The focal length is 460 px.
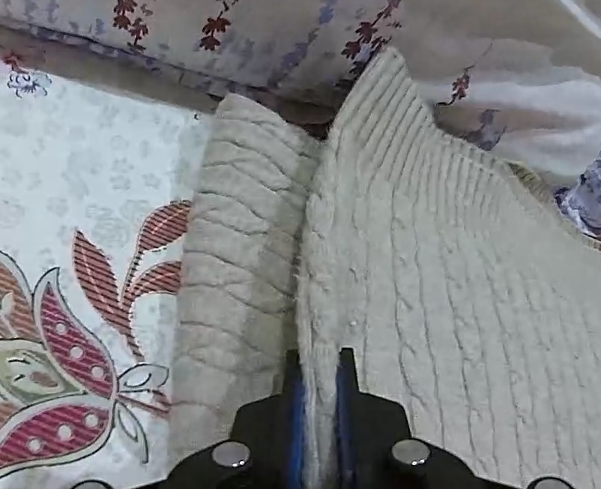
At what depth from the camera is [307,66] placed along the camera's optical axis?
19.6 cm

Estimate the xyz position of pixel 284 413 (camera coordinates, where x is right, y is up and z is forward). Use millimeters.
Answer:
(-4, -35, 90)

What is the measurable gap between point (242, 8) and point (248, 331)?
0.126 meters

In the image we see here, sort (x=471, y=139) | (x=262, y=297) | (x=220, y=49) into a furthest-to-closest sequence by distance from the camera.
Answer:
(x=471, y=139), (x=220, y=49), (x=262, y=297)

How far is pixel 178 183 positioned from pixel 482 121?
16.2cm

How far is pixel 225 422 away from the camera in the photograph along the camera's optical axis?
0.386 ft

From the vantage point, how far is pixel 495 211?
238 millimetres

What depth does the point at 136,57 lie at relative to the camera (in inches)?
7.67

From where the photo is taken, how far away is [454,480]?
0.066m

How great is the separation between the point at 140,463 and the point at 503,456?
125 millimetres

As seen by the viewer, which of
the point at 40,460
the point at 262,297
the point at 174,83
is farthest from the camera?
the point at 174,83

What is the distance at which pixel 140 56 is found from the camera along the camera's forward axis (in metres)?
0.194

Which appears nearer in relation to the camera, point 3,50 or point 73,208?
point 73,208

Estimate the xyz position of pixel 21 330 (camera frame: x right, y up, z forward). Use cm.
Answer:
(-8.3, -2.5, 11.7)

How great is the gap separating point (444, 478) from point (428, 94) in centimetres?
18.8

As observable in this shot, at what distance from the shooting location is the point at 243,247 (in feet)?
0.504

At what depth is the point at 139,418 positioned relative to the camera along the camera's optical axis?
12.1 cm

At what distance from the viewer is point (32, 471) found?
0.096m

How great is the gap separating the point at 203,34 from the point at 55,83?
2.79 inches

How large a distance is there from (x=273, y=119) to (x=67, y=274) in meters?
0.098

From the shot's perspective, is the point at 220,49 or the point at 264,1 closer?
the point at 264,1

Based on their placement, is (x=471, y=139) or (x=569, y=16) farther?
(x=471, y=139)

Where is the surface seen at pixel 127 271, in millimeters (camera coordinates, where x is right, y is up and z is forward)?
(-58, -9, 147)
